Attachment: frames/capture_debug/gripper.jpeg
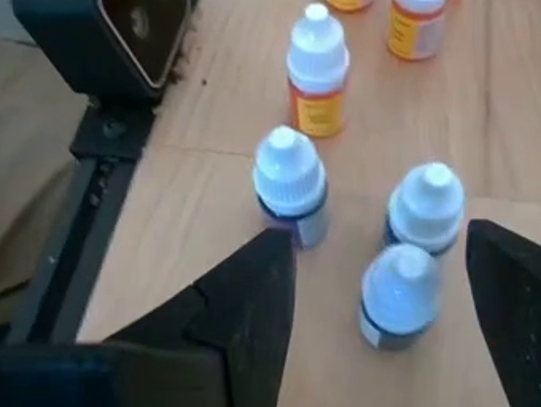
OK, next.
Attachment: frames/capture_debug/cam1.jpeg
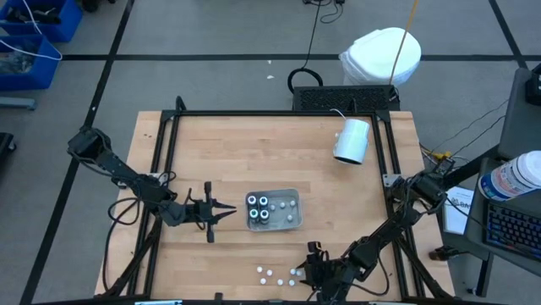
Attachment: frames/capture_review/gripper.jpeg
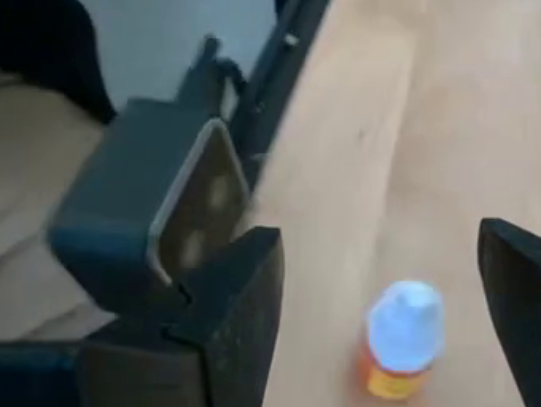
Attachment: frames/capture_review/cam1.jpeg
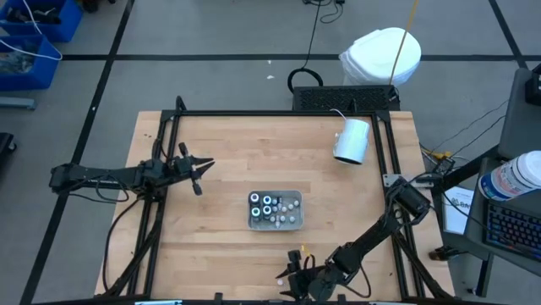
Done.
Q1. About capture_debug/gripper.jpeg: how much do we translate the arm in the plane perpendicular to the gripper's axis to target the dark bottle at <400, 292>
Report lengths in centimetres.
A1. 0.3 centimetres to the right, 1.0 centimetres down

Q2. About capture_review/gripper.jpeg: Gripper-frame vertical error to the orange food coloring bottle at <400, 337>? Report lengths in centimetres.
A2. 2.0 centimetres down

